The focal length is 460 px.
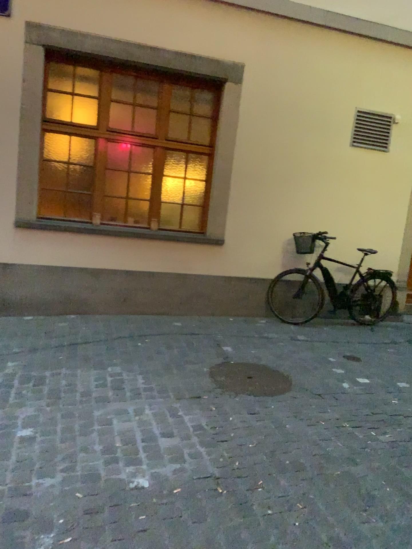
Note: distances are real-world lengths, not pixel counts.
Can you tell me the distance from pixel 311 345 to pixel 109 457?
297 centimetres

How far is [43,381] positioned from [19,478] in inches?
49.7

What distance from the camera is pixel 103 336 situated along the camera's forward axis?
4.60 m

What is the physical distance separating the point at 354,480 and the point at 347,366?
204 cm

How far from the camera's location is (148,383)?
3.60 m

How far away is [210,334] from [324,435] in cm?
218

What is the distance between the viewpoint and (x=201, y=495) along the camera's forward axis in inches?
87.6

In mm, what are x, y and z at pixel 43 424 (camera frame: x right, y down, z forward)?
(-1006, 969, 2834)

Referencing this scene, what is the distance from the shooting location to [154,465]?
2.46 metres

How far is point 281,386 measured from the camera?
12.3ft

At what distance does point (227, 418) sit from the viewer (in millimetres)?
3105

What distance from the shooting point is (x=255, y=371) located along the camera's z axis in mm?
4066

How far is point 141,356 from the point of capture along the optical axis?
4195 millimetres

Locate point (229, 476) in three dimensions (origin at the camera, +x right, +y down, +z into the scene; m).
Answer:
(0.13, 1.09, 2.40)

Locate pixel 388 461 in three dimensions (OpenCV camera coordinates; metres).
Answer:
(1.07, 1.12, 2.67)

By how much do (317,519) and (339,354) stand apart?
2803mm

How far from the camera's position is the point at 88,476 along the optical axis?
232 cm
